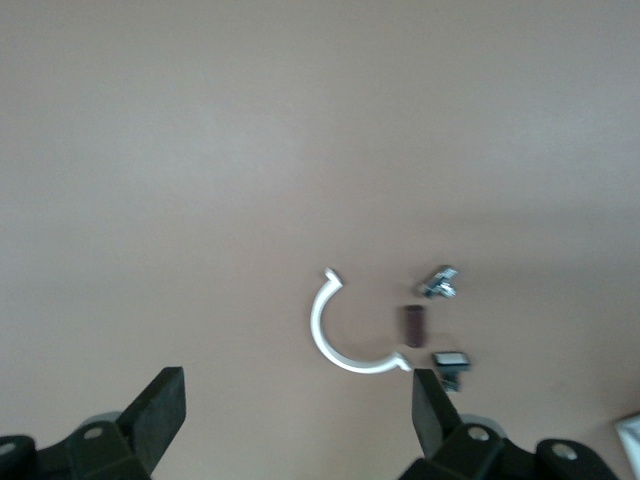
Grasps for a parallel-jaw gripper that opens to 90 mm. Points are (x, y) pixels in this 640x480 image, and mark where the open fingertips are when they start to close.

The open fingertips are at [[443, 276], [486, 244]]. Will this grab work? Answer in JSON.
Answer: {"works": false, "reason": "finger_hits_object"}

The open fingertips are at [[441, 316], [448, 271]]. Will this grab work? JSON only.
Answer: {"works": false, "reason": "finger_hits_object"}

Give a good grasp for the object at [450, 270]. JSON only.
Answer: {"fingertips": [[417, 297], [457, 263]]}

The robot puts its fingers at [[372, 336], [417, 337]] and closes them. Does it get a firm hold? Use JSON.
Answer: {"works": false, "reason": "finger_hits_object"}

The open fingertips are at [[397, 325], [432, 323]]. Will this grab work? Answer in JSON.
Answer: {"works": true}

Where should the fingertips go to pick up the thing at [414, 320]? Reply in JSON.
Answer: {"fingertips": [[399, 325], [430, 323]]}

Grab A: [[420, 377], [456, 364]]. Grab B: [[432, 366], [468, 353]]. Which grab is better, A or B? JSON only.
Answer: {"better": "B", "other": "finger_hits_object"}

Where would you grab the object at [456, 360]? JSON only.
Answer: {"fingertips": [[429, 372], [474, 354]]}

